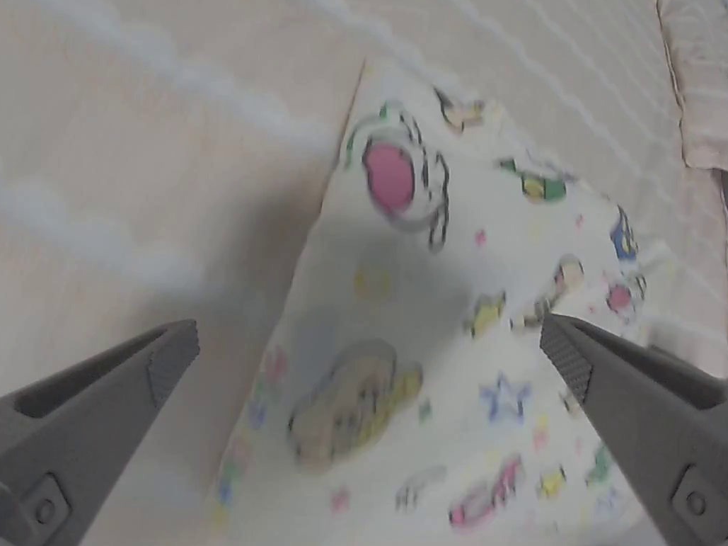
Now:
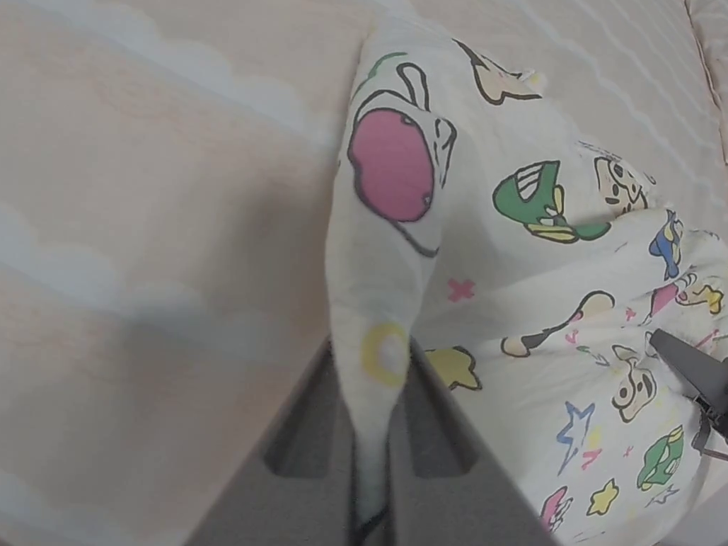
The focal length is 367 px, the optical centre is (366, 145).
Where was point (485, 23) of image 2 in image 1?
out of view
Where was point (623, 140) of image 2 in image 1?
[545, 119]
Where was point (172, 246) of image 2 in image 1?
[48, 151]
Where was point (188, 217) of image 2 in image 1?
[64, 129]
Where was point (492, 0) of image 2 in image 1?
out of view
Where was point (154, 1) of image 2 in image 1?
out of view
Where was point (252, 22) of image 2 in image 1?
out of view
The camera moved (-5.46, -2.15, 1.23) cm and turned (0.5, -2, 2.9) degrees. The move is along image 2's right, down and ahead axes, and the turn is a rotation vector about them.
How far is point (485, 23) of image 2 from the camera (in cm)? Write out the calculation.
In image 1: out of view, so can't triangulate
Depth by eye ≈ 20.6 cm
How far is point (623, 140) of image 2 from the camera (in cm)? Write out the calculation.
In image 1: (545, 119)
Lens distortion: too large to triangulate
Depth by eye ≈ 25.6 cm
